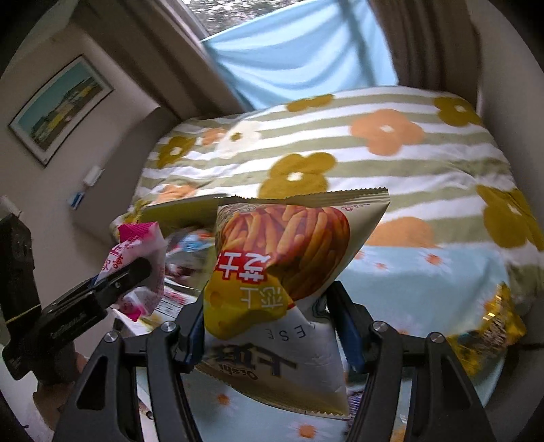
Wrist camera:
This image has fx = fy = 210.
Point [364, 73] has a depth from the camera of 89.1 centimeters.
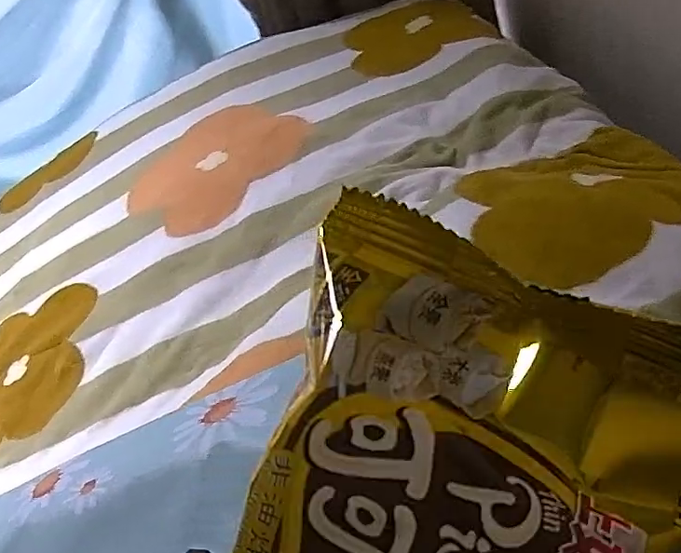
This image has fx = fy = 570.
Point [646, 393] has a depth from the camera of 7.6 centimeters.
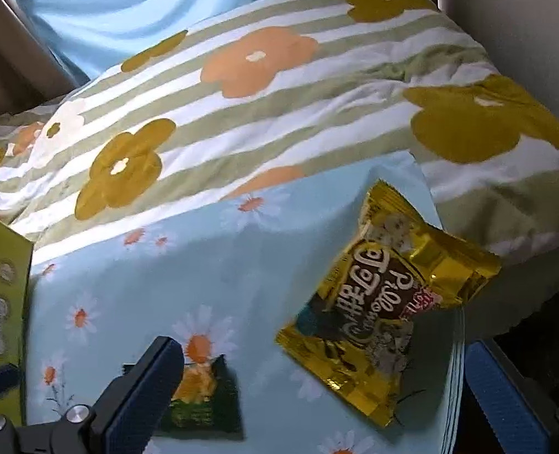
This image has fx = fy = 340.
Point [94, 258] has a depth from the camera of 32.3 centimeters.
